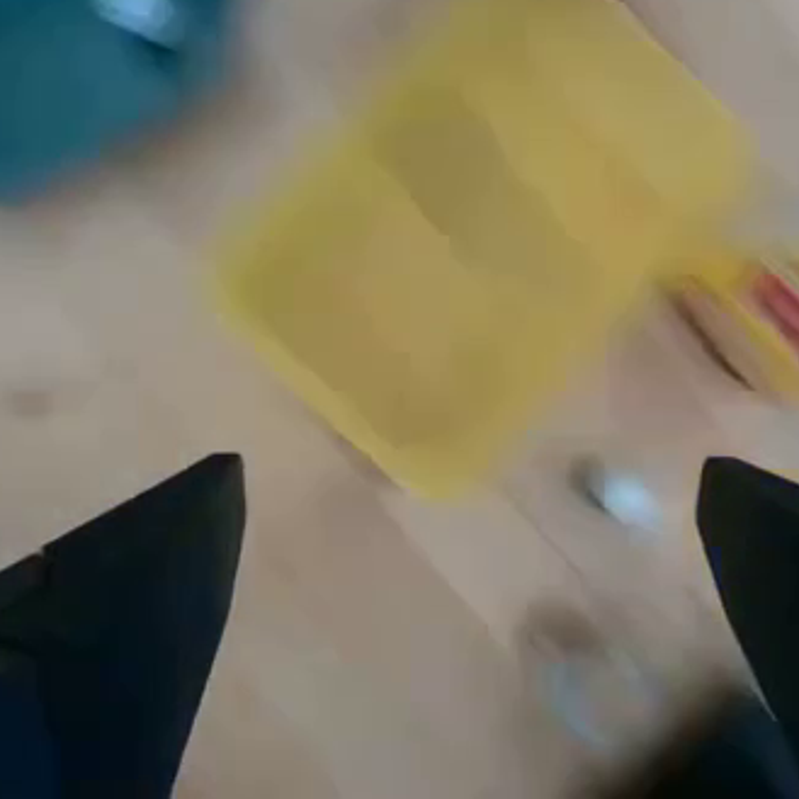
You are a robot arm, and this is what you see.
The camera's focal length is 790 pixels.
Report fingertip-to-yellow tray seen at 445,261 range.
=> Estimated at 248 mm.
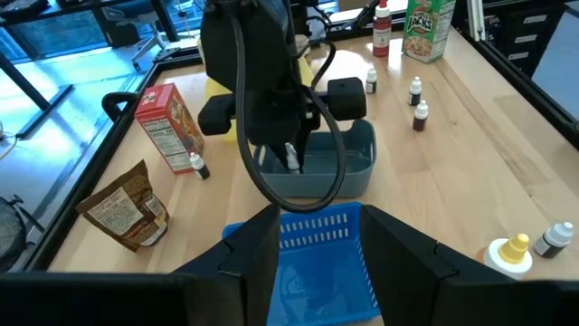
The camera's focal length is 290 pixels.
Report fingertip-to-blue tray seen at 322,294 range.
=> Estimated at 230 mm.
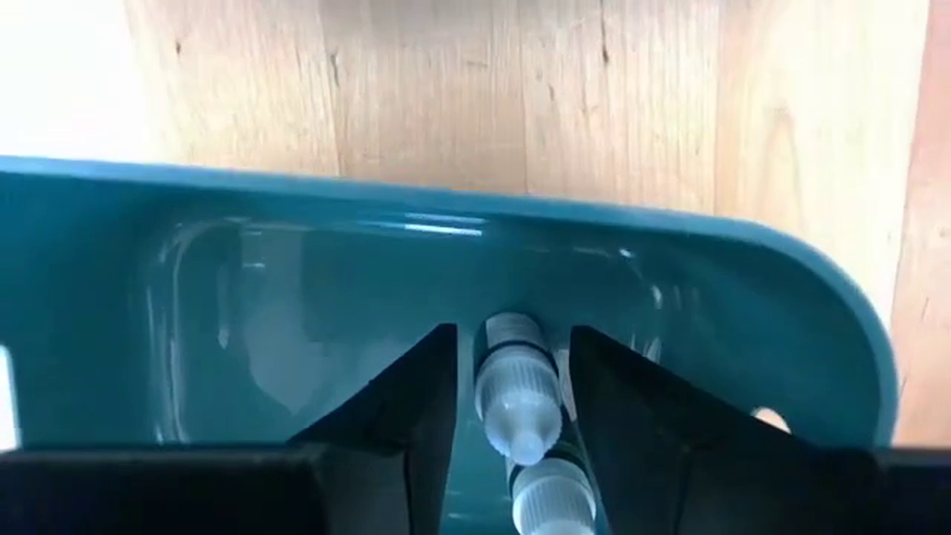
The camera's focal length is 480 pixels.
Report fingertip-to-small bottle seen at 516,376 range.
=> Estimated at 15 mm.
